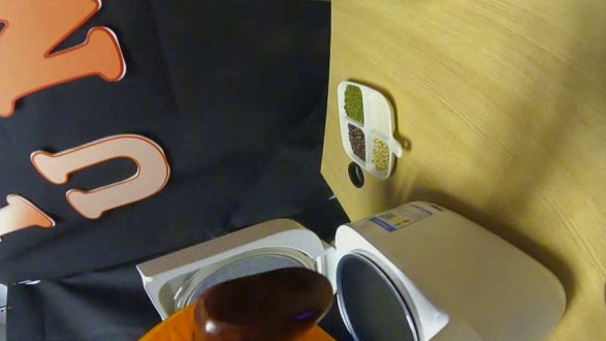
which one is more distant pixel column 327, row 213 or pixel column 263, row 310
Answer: pixel column 327, row 213
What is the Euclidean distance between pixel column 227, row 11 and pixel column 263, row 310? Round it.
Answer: 61 cm
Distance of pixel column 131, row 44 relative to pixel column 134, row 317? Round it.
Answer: 94 cm
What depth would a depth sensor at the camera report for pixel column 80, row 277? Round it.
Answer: 102 cm
